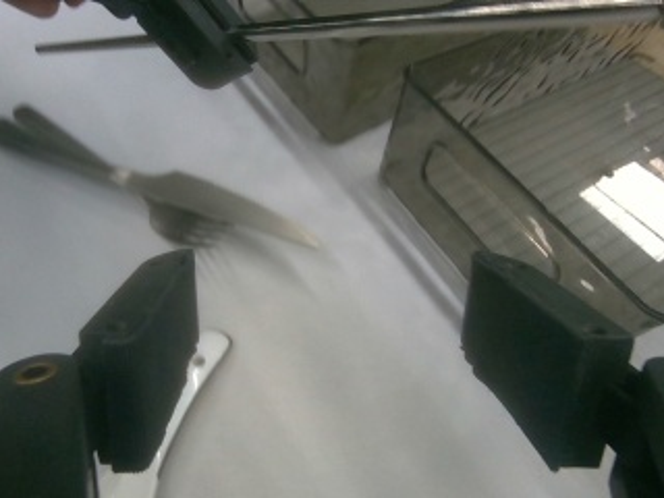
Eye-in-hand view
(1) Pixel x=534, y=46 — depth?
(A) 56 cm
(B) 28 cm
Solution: B
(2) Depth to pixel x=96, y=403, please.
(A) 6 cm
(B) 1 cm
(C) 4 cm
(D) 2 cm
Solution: A
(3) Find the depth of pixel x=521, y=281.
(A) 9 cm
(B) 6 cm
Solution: A
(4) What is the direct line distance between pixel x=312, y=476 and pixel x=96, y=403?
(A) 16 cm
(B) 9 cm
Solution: A
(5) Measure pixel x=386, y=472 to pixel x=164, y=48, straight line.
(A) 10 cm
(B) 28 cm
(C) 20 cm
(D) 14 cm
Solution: C
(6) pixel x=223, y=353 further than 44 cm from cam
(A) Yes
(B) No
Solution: B
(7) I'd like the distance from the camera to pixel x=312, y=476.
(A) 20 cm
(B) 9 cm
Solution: A
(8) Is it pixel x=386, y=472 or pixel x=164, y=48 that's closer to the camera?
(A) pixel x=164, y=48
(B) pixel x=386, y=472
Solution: A
